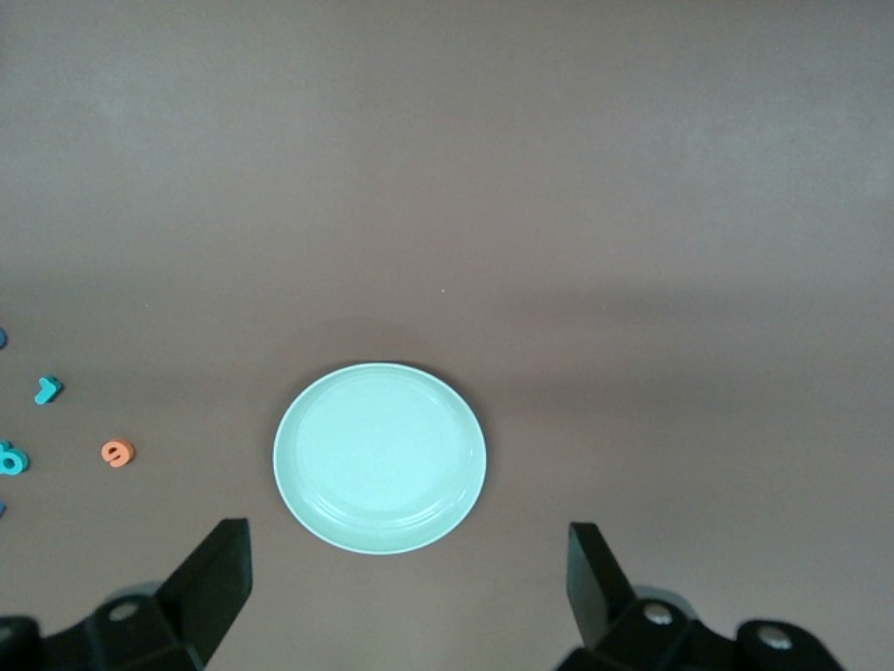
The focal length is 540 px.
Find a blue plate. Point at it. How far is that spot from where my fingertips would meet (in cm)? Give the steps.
Where the fingertips would meet: at (414, 534), depth ≈ 16.4 cm
Blue plate: at (380, 460), depth ≈ 52.4 cm
Ahead = object depth - fingertip depth = 52.4 - 16.4 = 36.0 cm
Right of the fingertips ≈ -5.7 cm
Down from the fingertips ≈ 5.9 cm
Total distance = sqrt(ahead^2 + right^2 + down^2) = sqrt(36.0^2 + (-5.7)^2 + 5.9^2) = 36.9 cm
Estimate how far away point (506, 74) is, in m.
0.440
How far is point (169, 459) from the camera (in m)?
0.521
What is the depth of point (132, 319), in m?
0.483
